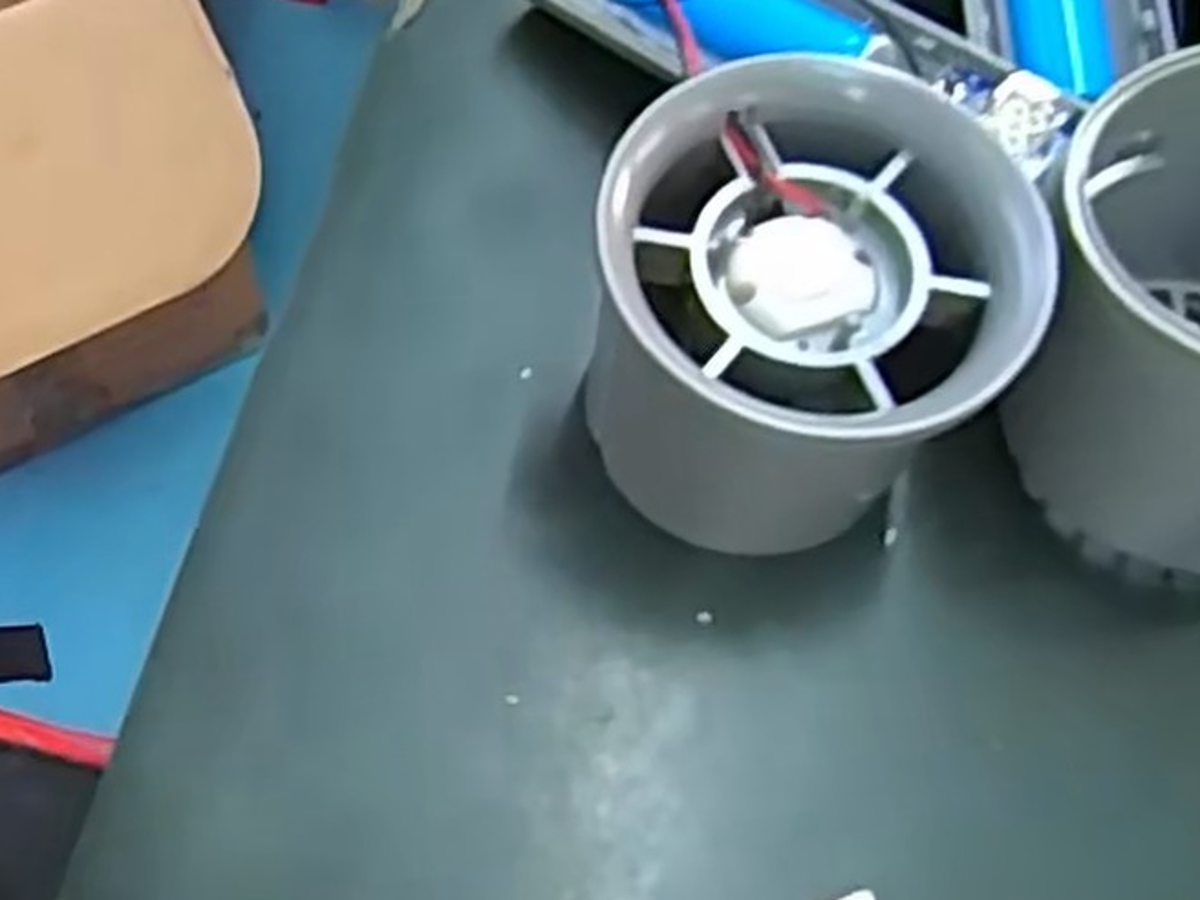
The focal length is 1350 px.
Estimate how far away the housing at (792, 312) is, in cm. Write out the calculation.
Endpoints: (801, 54), (801, 551)
Physical size ≈ 7.3 cm
Size in the image = 551 - 54 = 497 px
Depth = focal length × physical size / size in the image = 1350 × 7.3 / 497 = 19.8 cm
